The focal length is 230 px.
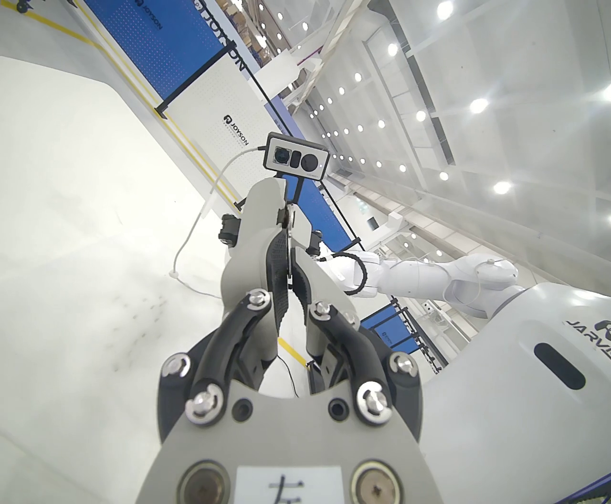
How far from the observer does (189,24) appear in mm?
2245

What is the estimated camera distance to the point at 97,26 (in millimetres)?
2161

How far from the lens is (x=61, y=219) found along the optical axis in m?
0.25

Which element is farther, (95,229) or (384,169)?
(384,169)

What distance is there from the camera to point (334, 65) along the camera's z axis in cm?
838.1

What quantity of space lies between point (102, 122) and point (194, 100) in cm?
276.5

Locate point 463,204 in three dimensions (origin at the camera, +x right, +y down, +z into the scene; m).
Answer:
(5.840, -1.696, 7.784)

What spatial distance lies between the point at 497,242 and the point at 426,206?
2.61m

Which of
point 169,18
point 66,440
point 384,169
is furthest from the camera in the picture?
point 384,169

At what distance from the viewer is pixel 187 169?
2505 mm

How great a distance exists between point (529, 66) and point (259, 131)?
600.4 centimetres

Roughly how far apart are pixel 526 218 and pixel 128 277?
8977 mm

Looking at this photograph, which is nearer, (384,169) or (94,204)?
(94,204)

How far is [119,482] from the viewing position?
0.571ft

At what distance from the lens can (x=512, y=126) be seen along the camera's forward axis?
5.19 m

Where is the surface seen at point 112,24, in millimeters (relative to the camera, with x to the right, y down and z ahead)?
(-1980, -2451, 2151)

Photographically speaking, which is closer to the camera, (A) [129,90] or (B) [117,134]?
(B) [117,134]

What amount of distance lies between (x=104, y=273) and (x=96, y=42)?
3431 mm

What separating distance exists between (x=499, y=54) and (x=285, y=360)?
7584mm

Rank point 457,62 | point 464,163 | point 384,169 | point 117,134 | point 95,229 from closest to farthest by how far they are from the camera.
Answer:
point 95,229 < point 117,134 < point 457,62 < point 464,163 < point 384,169

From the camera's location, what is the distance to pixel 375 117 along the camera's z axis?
8.53 meters

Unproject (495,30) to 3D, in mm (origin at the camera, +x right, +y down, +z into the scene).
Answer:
(4342, -4856, 4321)

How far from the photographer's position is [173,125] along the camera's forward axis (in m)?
2.71
